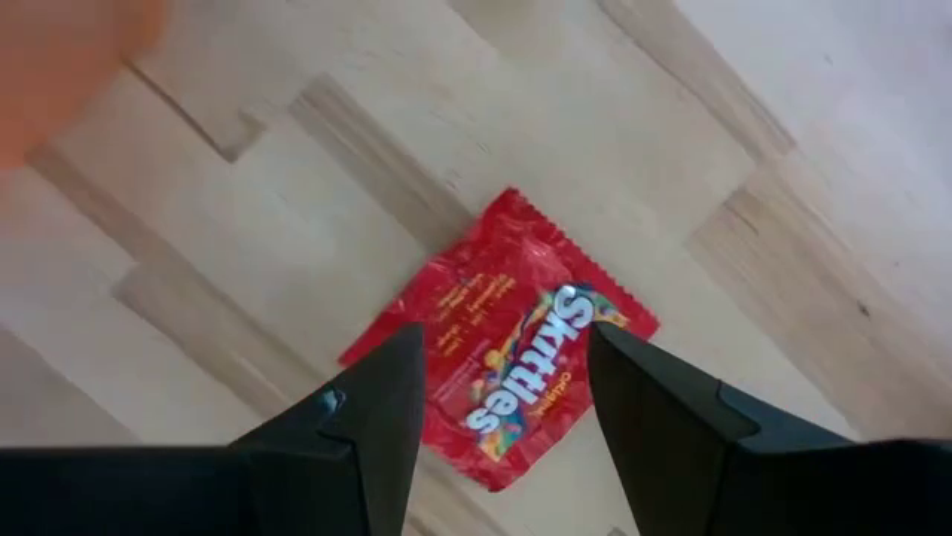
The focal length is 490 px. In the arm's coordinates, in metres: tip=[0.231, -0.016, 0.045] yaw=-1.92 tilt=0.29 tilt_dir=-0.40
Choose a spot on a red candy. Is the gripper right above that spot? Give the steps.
Red candy: pixel (507, 297)
Going straight down, the gripper lands at: (504, 311)
Error right in the image ≈ 0.001 m
Error up in the image ≈ 0.005 m
Image right, in the arm's axes = (cos(yaw), sin(yaw)) = (cos(-1.92), sin(-1.92)) = (-0.342, -0.940)
Image up, in the arm's axes = (-sin(yaw), cos(yaw)) = (0.940, -0.342)
Move = error right · image right + error up · image up = 0.001 · (-0.342, -0.940) + 0.005 · (0.940, -0.342) = (0.004, -0.003) m
Goal = tip + move = (0.231, -0.016) + (0.004, -0.003) = (0.235, -0.019) m
Distance to move = √(0.004² + (-0.003)²) = 0.005 m
Lined up (within 0.02 m)? 0.005 < 0.02, so yes
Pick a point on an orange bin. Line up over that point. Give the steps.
Orange bin: pixel (70, 39)
Going straight down, the gripper lands at: (504, 311)
Error right in the image ≈ -0.138 m
Error up in the image ≈ 0.086 m
Image right, in the arm's axes = (cos(yaw), sin(yaw)) = (cos(-1.92), sin(-1.92)) = (-0.342, -0.940)
Image up, in the arm's axes = (-sin(yaw), cos(yaw)) = (0.940, -0.342)
Move = error right · image right + error up · image up = -0.138 · (-0.342, -0.940) + 0.086 · (0.940, -0.342) = (0.128, 0.100) m
Goal = tip + move = (0.231, -0.016) + (0.128, 0.100) = (0.359, 0.084) m
Distance to move = √(0.128² + 0.100²) = 0.162 m
Lined up already (within 0.02 m)? 0.162 ≥ 0.02, so no
